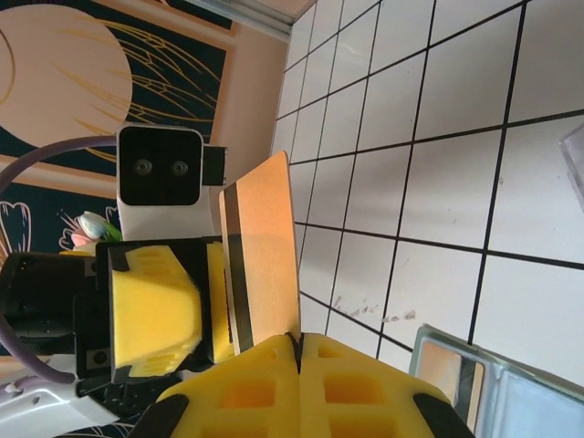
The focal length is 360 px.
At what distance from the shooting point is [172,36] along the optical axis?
0.713m

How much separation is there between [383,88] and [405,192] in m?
0.142

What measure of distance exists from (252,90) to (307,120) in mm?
245

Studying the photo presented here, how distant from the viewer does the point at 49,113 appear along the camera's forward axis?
2.093 feet

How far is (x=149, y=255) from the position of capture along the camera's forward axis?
6.02 inches

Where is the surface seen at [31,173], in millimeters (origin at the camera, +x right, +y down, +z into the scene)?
(-461, -87, 632)

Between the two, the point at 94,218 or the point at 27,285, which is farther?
the point at 94,218

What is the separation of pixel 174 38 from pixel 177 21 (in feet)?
0.115

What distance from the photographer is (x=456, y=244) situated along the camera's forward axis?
0.998 ft

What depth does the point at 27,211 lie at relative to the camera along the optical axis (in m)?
0.631

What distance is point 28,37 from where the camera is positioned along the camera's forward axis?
0.619m

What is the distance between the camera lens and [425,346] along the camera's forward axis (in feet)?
1.032

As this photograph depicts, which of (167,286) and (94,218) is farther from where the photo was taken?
(94,218)

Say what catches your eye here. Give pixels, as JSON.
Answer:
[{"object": "card", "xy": [265, 246]}]

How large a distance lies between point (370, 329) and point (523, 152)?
8.76 inches

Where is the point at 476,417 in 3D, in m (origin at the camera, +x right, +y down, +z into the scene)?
(0.134, 0.140, 0.258)

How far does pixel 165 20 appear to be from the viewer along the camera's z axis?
70.6 cm

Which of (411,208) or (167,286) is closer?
(167,286)
